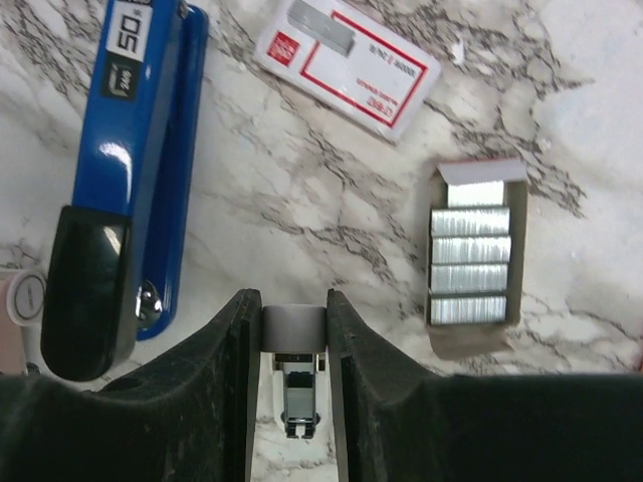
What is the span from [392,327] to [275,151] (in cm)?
10.1

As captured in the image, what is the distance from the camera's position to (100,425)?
1.63 inches

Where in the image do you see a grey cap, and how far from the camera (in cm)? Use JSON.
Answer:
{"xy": [292, 329], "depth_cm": 14.2}

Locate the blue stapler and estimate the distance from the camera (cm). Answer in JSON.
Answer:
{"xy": [137, 151], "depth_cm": 15.0}

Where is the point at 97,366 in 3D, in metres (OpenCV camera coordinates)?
(-0.080, 0.045, 0.152)

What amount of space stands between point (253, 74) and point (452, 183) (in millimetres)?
95

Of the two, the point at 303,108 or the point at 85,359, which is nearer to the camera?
the point at 85,359

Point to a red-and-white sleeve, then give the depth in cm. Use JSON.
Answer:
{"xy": [348, 65], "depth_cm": 17.0}

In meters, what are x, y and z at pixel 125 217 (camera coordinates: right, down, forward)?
(-0.068, -0.008, 0.149)

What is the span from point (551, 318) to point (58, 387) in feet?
0.73

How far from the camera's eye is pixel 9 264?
20.7 centimetres

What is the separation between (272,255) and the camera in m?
0.20

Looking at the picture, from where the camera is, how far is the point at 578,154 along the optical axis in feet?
0.63

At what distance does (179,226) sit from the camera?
0.645 ft

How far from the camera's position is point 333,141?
0.19 metres

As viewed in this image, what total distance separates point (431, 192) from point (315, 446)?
0.471 feet

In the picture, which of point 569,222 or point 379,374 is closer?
point 379,374

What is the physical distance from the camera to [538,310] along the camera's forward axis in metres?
0.21

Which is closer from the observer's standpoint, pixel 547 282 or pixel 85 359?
pixel 85 359

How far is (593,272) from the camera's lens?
8.09 inches
